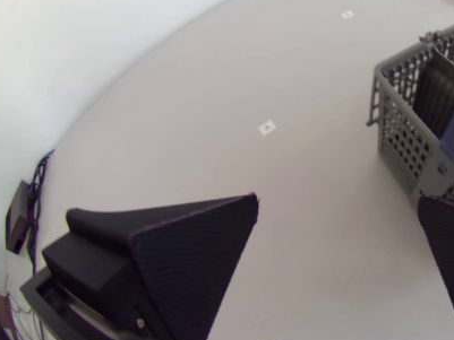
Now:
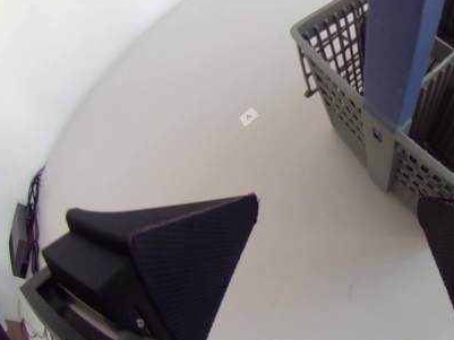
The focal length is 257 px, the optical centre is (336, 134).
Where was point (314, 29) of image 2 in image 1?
moved
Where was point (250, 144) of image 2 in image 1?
[267, 152]
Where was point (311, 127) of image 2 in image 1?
[323, 142]
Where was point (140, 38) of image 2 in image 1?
[164, 42]
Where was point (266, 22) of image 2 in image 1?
[288, 43]
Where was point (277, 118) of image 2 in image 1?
[294, 132]
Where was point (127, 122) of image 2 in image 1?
[147, 119]
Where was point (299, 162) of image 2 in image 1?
[310, 172]
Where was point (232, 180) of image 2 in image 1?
[248, 182]
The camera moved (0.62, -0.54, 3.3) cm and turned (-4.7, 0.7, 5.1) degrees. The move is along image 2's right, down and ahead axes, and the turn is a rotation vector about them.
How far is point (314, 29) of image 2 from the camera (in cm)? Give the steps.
Same point in image 1: it moved, so can't triangulate
Depth by eye ≈ 14.4 cm
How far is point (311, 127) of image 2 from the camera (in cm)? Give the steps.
Same point in image 1: (323, 142)
Lens distortion: small
Corrected for the turn = (323, 142) rotated by (4.7, -0.7, -5.1) degrees = (320, 122)
Disparity in x = 320 - 311 = 9 px, too small to triangulate
Depth by eye ≈ 23.9 cm
